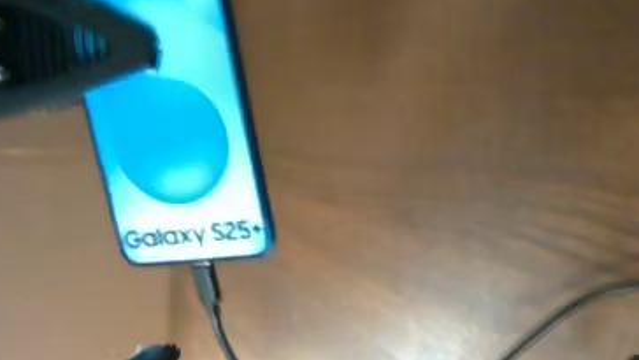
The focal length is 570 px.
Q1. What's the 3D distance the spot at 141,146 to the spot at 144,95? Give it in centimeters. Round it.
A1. Straight line: 2 cm.

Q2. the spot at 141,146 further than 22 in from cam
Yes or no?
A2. No

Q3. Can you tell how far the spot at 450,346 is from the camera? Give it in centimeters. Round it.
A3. About 37 cm.

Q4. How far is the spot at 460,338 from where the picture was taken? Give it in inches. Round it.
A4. About 14 in.

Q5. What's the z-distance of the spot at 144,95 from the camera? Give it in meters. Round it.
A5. It's roughly 0.26 m from the lens.

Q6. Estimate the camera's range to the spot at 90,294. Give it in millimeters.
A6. 937 mm.

